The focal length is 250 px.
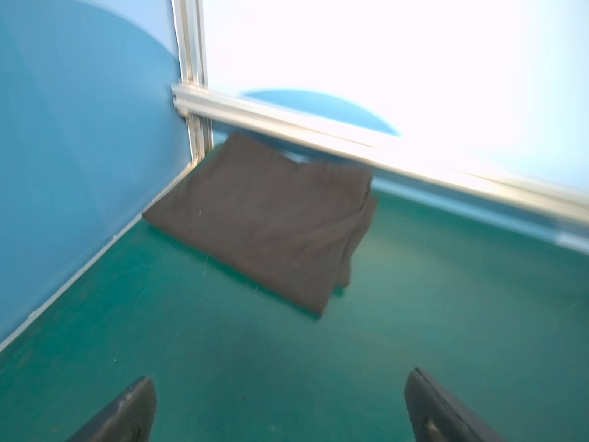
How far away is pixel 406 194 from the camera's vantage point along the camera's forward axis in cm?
43.1

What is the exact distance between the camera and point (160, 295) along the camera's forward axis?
23.8cm

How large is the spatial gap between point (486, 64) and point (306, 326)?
362 mm

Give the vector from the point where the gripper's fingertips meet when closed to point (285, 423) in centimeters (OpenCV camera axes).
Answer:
(0.0, 9.5, 9.8)

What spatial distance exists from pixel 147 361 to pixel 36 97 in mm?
242

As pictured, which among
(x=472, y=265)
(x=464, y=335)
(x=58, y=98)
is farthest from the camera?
(x=472, y=265)

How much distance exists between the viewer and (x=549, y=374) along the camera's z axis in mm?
262

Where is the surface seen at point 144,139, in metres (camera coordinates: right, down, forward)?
(-0.215, -0.107, 0.342)

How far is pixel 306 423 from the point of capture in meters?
0.192

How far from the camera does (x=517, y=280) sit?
0.345m

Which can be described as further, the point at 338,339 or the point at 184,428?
the point at 338,339

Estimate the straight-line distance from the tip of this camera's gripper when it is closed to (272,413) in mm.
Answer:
135

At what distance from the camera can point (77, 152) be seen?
0.257 m

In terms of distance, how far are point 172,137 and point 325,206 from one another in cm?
27.1

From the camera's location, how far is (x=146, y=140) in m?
0.346

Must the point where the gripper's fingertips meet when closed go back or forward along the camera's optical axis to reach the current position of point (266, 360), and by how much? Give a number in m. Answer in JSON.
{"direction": "forward", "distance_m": 0.126}

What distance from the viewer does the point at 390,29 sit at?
0.328 metres

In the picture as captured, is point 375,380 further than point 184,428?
Yes

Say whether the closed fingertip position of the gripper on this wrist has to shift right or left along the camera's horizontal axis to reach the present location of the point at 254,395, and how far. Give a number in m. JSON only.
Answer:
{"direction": "left", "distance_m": 0.026}

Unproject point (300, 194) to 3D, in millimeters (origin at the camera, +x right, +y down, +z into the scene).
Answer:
(7, -31, 333)

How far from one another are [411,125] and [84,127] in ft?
1.390

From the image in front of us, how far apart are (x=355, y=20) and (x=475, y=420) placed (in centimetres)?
38.8

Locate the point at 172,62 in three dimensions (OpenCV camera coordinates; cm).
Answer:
(-18.3, -22.0, 36.7)

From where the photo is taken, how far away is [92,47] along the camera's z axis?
0.831 ft

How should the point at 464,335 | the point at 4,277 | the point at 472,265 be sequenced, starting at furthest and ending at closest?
1. the point at 472,265
2. the point at 464,335
3. the point at 4,277

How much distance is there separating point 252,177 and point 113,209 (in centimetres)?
18.4

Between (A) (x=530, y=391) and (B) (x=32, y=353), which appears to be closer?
(B) (x=32, y=353)
